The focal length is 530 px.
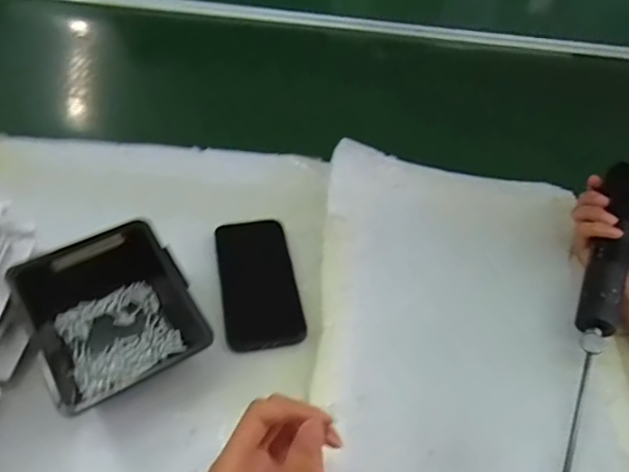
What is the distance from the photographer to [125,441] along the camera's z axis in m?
0.412

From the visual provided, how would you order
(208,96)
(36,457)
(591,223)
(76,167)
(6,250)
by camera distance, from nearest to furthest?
(36,457) < (6,250) < (591,223) < (76,167) < (208,96)

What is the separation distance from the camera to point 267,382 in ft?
1.459

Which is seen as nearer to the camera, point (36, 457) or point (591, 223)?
point (36, 457)

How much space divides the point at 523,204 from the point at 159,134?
0.958 metres

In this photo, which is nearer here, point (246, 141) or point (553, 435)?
point (553, 435)

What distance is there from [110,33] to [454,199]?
0.903 m

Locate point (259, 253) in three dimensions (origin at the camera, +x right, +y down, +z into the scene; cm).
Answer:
(-5.5, 1.8, 52.5)

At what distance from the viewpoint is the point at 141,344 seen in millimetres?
455

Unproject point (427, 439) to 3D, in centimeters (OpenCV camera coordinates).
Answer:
(9.2, 16.6, 42.7)

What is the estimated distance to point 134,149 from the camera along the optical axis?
2.051 ft

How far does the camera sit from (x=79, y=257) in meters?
0.457

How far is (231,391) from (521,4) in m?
1.619

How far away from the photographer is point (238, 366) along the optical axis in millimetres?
452

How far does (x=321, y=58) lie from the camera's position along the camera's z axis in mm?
1141

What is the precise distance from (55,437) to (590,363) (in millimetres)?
444

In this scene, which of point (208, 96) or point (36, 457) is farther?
point (208, 96)

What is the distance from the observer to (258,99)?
123.4 cm

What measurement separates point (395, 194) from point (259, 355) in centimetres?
26.0

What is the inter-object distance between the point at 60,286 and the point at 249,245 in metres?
0.177

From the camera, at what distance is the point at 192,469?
1.324ft

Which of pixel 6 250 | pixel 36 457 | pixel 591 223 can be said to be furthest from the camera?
pixel 591 223

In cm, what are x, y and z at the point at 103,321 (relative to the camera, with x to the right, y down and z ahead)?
(-18.9, 7.7, 47.2)
